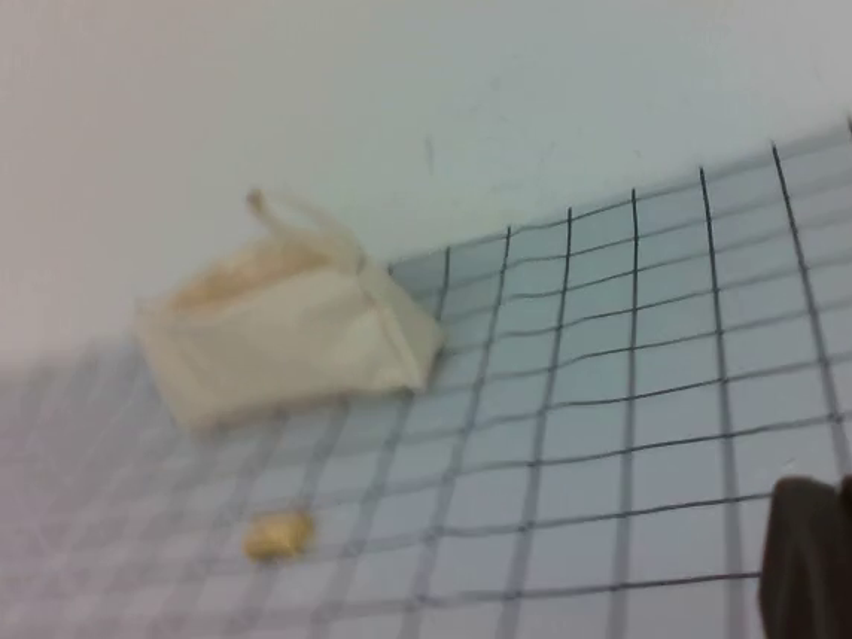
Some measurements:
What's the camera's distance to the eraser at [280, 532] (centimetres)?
50.0 centimetres.
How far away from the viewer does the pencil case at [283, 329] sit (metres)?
0.541 metres.
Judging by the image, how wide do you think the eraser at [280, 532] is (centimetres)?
4.1 centimetres.
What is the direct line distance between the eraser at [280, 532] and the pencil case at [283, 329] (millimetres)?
118 millimetres.
